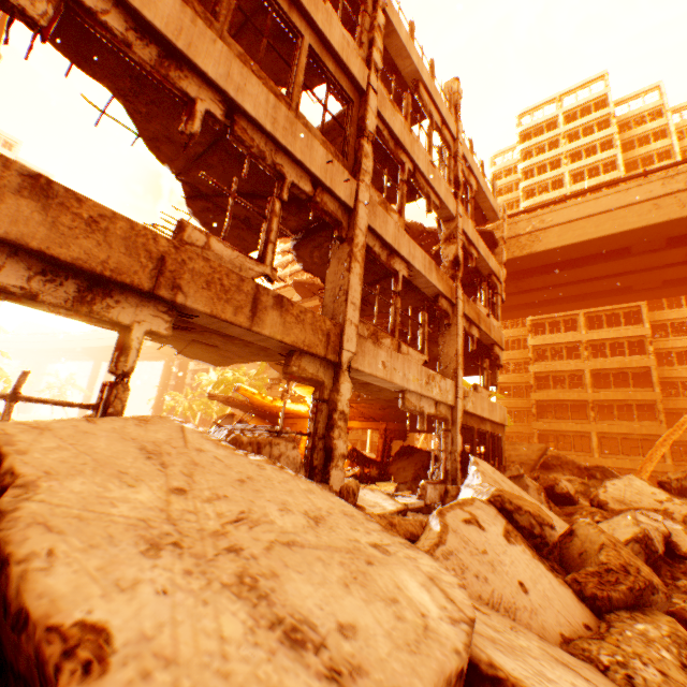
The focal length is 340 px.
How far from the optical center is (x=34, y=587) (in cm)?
103

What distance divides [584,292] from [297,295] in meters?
23.1

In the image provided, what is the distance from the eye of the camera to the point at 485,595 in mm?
3670

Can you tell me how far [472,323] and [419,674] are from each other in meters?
11.2

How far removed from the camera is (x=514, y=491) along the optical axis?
727 centimetres

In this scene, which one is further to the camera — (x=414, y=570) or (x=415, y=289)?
(x=415, y=289)

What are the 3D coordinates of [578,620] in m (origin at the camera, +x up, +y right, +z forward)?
(-3.09, 2.61, 3.83)

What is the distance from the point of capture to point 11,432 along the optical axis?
187 cm

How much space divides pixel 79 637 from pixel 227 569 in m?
0.57

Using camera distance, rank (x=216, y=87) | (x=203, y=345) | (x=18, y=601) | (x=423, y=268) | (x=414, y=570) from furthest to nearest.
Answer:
(x=423, y=268) → (x=203, y=345) → (x=216, y=87) → (x=414, y=570) → (x=18, y=601)

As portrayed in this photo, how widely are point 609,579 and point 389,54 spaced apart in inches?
493

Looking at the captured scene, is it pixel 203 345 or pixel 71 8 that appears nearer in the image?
pixel 71 8

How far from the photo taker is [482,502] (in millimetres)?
5152

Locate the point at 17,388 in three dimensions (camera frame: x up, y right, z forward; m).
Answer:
(-0.37, -2.68, 2.83)

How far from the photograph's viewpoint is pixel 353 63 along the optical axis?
716cm

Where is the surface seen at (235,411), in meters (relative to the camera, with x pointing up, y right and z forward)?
(-14.44, -22.85, 72.75)

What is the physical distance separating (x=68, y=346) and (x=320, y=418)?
86913 mm

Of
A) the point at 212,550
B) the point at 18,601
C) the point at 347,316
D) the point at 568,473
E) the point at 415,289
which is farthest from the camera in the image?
the point at 568,473

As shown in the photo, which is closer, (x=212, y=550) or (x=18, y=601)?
(x=18, y=601)

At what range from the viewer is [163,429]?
2795 mm

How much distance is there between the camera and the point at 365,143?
7105 mm

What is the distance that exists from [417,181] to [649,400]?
3431 cm

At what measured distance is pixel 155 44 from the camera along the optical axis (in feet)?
13.1
